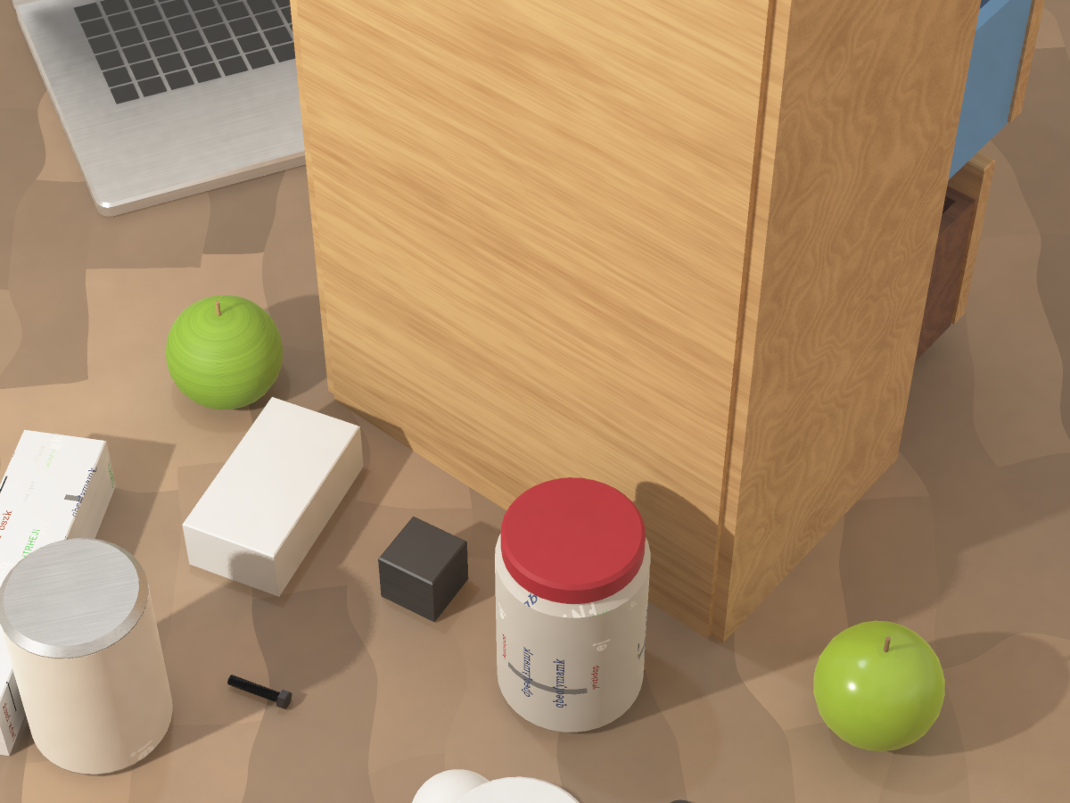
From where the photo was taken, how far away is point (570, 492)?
1.128 metres

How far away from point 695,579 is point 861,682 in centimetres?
11.0

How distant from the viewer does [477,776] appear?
3.649ft

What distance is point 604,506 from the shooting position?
112.1 cm

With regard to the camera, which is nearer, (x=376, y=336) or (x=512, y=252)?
(x=512, y=252)

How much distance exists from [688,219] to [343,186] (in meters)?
0.246

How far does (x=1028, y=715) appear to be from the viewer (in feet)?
3.895

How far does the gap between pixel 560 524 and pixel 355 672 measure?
16.6 cm

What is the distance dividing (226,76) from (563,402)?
0.467m

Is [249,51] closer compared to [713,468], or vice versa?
[713,468]

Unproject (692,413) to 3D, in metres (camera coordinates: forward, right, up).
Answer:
(1.106, 0.077, -0.006)

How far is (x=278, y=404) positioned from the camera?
128.7 cm

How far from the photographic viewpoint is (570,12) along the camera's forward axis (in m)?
0.988

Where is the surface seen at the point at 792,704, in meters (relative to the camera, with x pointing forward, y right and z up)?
(1.192, 0.136, -0.160)

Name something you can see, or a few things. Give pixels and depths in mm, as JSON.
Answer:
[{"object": "bolt", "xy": [261, 691], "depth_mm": 1189}, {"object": "can", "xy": [86, 655], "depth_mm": 1083}]

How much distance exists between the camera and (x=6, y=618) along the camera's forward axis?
1093 millimetres

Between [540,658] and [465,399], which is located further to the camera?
[465,399]

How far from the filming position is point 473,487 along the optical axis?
129.0cm
